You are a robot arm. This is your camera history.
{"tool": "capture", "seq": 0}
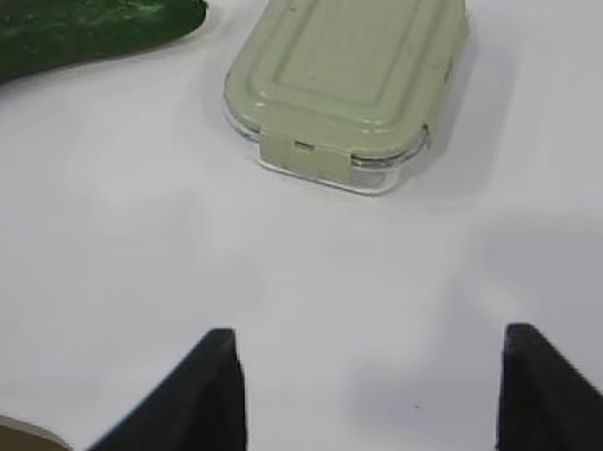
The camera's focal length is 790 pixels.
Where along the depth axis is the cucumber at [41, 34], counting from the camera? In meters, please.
Roughly 0.429 meters.
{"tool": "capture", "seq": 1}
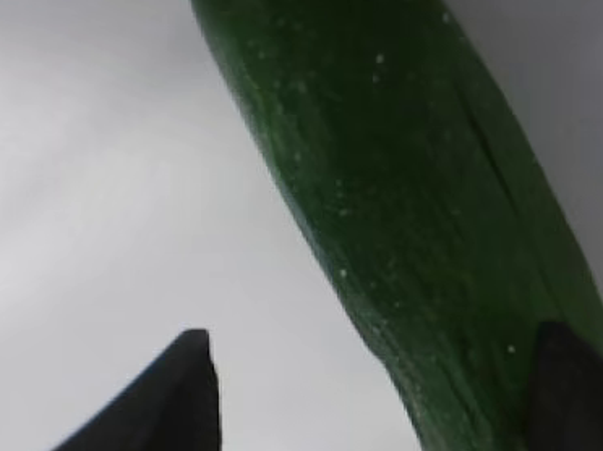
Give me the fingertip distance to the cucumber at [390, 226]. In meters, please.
Estimated at 0.025 meters.
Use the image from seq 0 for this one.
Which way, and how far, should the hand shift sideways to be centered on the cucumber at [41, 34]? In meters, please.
0.169 meters to the left, approximately.
